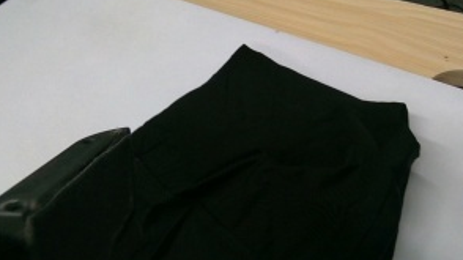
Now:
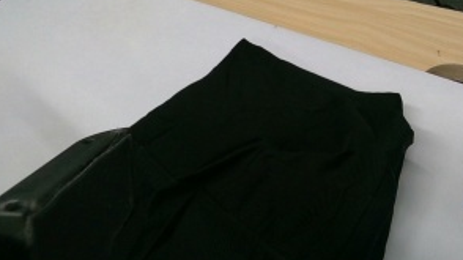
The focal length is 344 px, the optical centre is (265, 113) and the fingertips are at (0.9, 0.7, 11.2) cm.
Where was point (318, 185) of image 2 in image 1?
[320, 201]
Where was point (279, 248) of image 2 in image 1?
out of view
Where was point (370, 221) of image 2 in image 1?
[374, 241]
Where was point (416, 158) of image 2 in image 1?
[422, 171]
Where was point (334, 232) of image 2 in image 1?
[335, 253]
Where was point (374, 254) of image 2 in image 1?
out of view
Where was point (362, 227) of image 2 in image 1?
[366, 247]
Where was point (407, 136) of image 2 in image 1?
[412, 149]
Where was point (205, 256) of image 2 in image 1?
out of view
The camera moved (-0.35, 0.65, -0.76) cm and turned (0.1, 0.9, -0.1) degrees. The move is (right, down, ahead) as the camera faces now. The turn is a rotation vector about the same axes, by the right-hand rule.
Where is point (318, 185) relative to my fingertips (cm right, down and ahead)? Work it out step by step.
In image 1: (320, 201)
Lens distortion: small
Without the rotation = (320, 201) rotated by (-0.1, -0.9, 0.1) degrees = (314, 202)
Disparity in y = 202 - 185 = 17 px
Pixels from centre = 202 - 113 = 89 px
Depth = (focal length × move down - pixels from centre × move ahead) / disparity = (344 × 0.65 - 89 × (-0.76)) / 17 = (223.6 - (-67.64)) / 17 = 291.24 / 17 = 17.1 cm
Right of the camera = (x - centre x) × depth / focal length = (318 - 265) × 17.1 / 344 = 2.6 cm
Down from the camera = (y - centre y) × depth / focal length = (185 - 113) × 17.1 / 344 = 3.6 cm
Offset = (right, down, depth) - fingertips = (2.6, 3.6, 17.1) - (0.9, 0.7, 11.2) = (1.7, 2.9, 5.9) cm
Would closing now pinch that exact spot? no
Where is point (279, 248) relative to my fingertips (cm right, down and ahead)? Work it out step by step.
In image 1: out of view, so can't triangulate
Estimated depth ≈ 16.5 cm
Right of the camera = (x - centre x) × depth / focal length = (279 - 265) × 16.5 / 344 = 0.7 cm
Down from the camera = (y - centre y) × depth / focal length = (248 - 113) × 16.5 / 344 = 6.5 cm
Offset = (right, down, depth) - fingertips = (0.7, 6.5, 16.5) - (0.9, 0.7, 11.2) = (-0.2, 5.8, 5.3) cm
Would closing now pinch that exact spot? no
